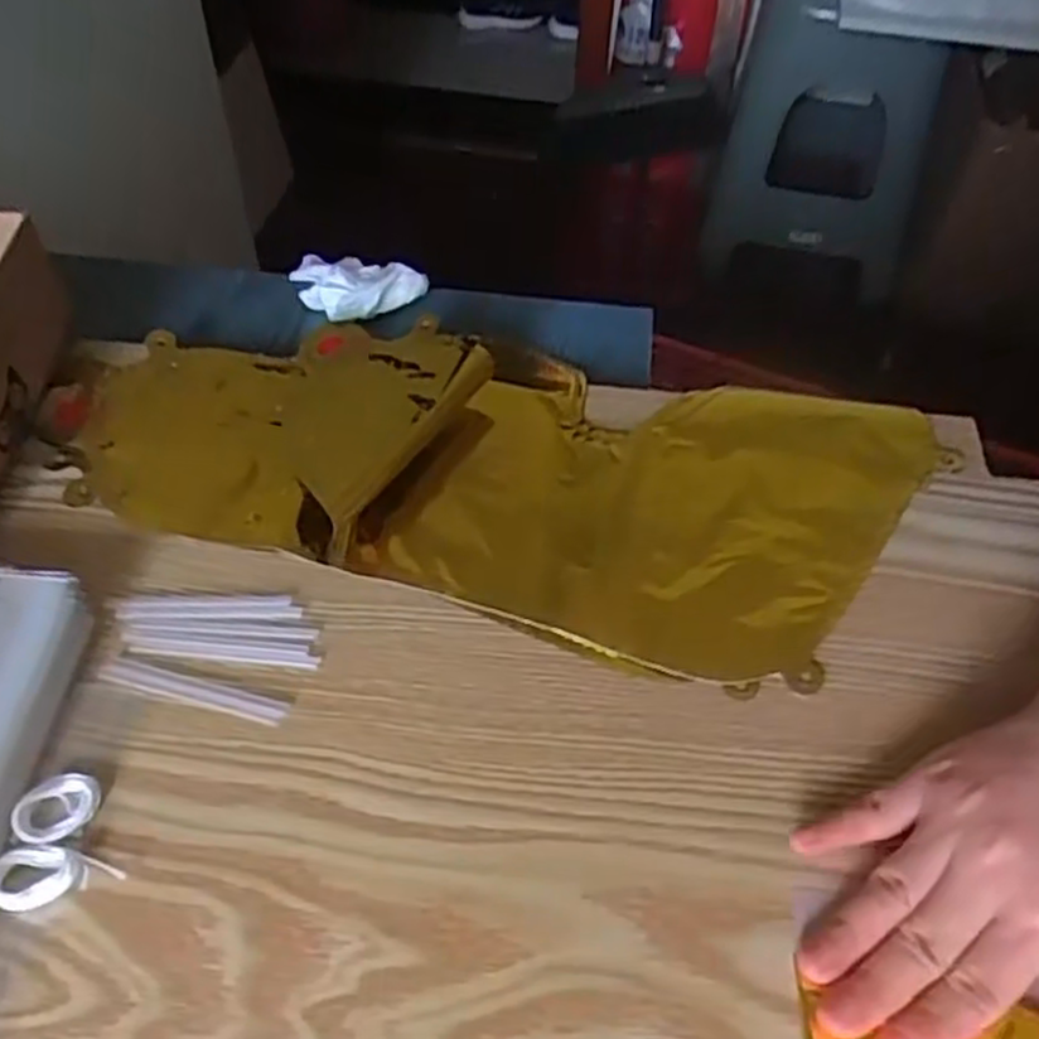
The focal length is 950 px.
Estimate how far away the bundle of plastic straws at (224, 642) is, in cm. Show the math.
Edges: (113, 611), (319, 664)
Physical size ≈ 8.9 cm
Size in pixels = √((319 - 113)² + (664 - 611)²) = 213 px
Distance = focal length · physical size / size in pixels = 950 · 8.9 / 213 = 39.7 cm
